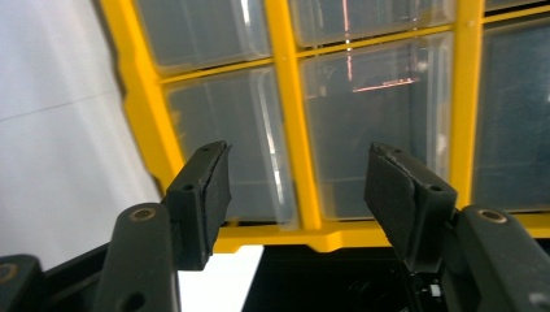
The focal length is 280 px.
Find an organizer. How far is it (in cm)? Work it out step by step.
Pixel: (328, 21)
Endpoints: (293, 23), (440, 23)
Size in the image = 440 − 293 = 147 px
Real size ≈ 7.6 cm
Distance from the camera = focal length × real size / size in the image = 280 × 7.6 / 147 = 14.5 cm
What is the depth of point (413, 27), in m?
0.15
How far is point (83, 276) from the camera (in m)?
0.07
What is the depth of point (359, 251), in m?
1.22
